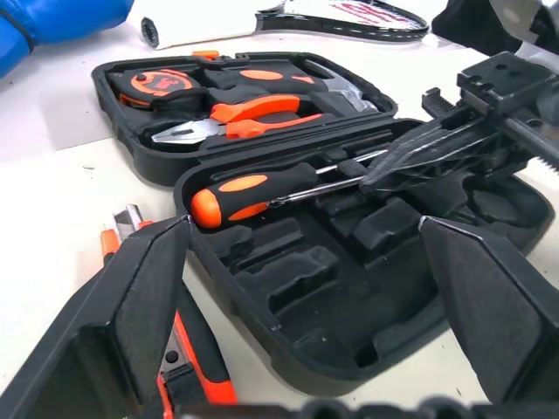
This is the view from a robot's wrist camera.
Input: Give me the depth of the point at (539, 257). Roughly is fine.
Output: 23 cm.
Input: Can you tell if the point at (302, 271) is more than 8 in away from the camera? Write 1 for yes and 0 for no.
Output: 0
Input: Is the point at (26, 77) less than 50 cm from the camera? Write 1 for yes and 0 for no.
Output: 1
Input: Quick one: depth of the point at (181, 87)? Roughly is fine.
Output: 26 cm.
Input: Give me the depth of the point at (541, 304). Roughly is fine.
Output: 6 cm.
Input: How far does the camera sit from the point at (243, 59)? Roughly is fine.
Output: 32 cm.
